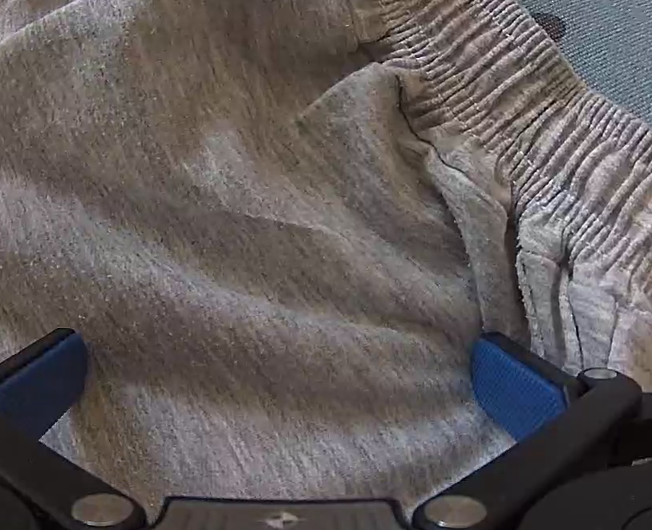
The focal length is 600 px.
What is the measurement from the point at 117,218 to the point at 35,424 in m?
0.065

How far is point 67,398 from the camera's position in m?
0.117

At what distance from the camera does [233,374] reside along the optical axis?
14.1 centimetres

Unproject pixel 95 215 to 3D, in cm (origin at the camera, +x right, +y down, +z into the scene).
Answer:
(-6.2, -1.3, 15.2)

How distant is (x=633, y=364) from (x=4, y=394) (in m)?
0.127

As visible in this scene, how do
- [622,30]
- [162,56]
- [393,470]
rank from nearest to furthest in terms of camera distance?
[393,470] < [162,56] < [622,30]

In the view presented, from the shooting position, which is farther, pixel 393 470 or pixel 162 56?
pixel 162 56

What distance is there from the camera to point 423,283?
14.4cm

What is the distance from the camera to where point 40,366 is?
4.22 inches

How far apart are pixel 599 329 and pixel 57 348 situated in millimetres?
118

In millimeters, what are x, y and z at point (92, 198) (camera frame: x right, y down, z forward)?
(-63, -17, 153)

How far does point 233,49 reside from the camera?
156 millimetres

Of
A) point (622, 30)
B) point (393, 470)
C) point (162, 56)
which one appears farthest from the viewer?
point (622, 30)

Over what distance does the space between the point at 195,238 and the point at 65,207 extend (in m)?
0.039

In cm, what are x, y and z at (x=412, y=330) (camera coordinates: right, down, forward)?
(2.1, 1.6, 14.4)

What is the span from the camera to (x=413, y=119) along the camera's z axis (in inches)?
6.08

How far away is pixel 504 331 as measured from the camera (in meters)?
0.138

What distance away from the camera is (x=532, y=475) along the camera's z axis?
67 millimetres

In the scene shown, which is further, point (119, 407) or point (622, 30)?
point (622, 30)

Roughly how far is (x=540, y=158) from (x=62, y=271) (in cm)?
12.7

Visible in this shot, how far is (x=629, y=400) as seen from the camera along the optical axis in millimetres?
80

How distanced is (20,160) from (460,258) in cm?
12.5

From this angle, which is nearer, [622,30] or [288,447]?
[288,447]
